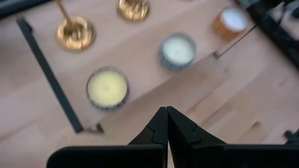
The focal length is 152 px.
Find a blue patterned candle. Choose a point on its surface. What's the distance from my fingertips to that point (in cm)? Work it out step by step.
Where the fingertips would meet: pixel (164, 111), depth ~ 11.0 cm
Blue patterned candle: pixel (176, 49), depth ~ 25.4 cm
Forward = object depth - fingertip depth = 25.4 - 11.0 = 14.4 cm
Right of the fingertips ~ 3.4 cm
Down from the fingertips ~ -7.9 cm
Straight-line distance = sqrt(forward**2 + right**2 + down**2) = sqrt(14.4**2 + 3.4**2 + (-7.9)**2) = 16.8 cm
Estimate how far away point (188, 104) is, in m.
0.416
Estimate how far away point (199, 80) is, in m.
0.443
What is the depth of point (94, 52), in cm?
26.4
